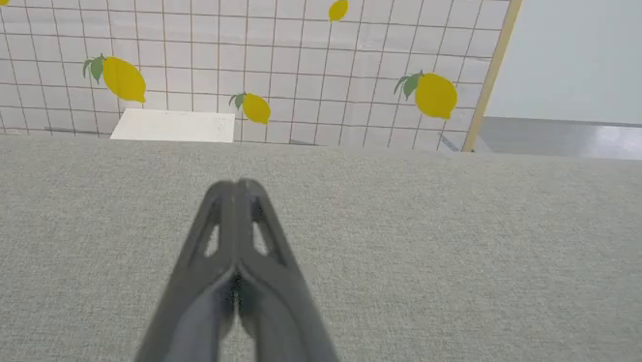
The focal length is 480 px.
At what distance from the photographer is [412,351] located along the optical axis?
0.243 m

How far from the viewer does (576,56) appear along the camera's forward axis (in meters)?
1.165

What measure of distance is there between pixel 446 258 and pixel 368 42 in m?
0.650

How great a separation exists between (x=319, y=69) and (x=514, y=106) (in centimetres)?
54.7

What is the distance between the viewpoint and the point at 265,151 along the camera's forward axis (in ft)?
1.301

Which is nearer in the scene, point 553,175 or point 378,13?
point 553,175

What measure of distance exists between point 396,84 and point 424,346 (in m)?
0.746

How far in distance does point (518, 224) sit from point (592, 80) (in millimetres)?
1010

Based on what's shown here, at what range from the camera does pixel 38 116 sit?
2.887 ft

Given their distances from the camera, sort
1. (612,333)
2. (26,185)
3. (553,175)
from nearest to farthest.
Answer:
(612,333) < (26,185) < (553,175)

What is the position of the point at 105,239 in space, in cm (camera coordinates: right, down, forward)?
(-13.1, 3.6, 27.4)

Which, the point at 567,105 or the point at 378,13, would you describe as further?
the point at 567,105

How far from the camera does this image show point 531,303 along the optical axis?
0.932ft

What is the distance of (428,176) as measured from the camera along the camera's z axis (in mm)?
392

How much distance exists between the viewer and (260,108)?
0.935m

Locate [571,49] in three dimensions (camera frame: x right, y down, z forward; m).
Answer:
(0.536, -0.288, 1.152)

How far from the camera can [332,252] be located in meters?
0.295

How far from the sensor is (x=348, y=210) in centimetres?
33.5

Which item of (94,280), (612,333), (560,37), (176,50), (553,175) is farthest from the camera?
(560,37)

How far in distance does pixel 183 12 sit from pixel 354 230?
64.7cm

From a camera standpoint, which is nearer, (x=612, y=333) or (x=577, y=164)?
(x=612, y=333)

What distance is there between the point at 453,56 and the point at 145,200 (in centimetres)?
74.0

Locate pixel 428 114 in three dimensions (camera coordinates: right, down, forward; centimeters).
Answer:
(20.1, -13.0, 98.1)
